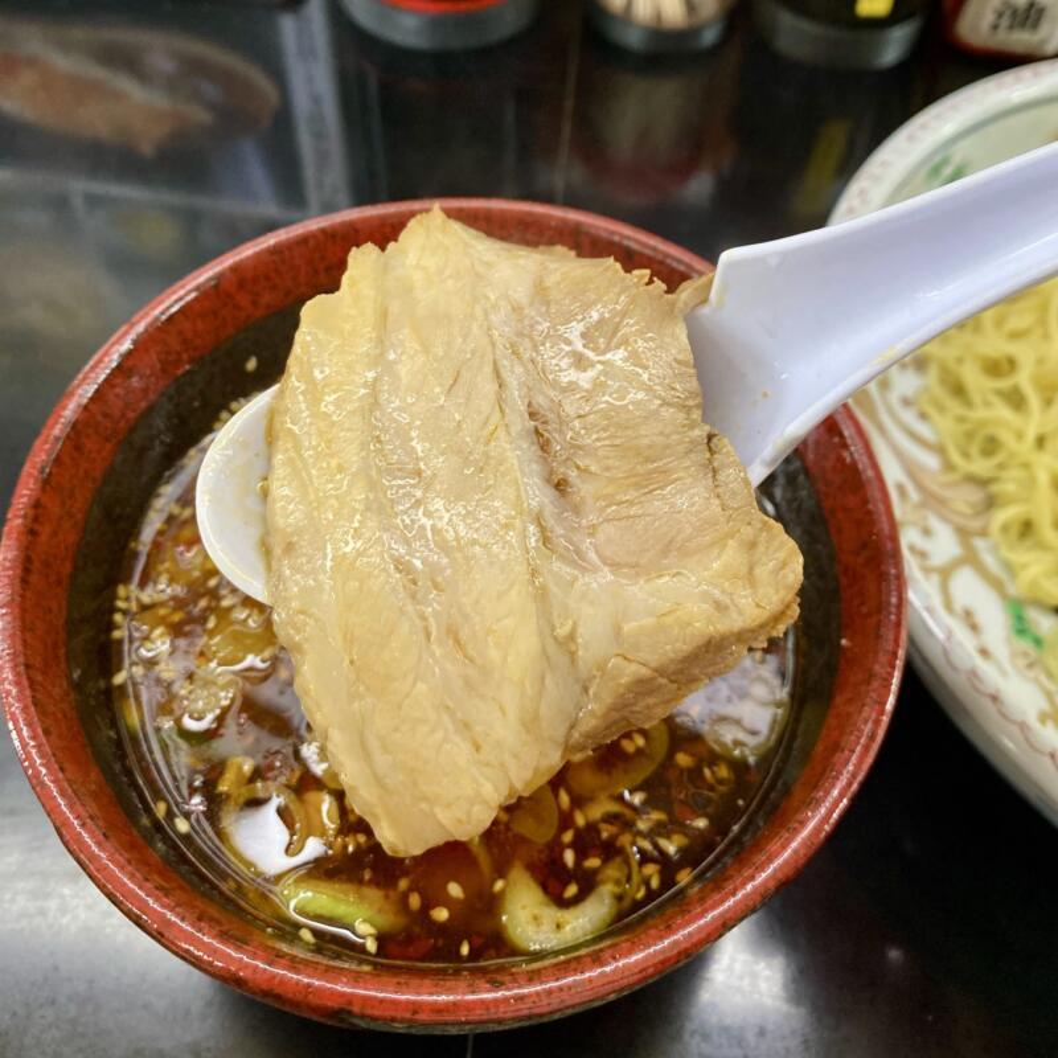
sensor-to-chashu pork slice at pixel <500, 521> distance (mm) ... 209
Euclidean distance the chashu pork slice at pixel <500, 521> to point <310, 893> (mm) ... 69
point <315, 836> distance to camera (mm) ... 237
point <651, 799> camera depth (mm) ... 244
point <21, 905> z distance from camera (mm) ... 254
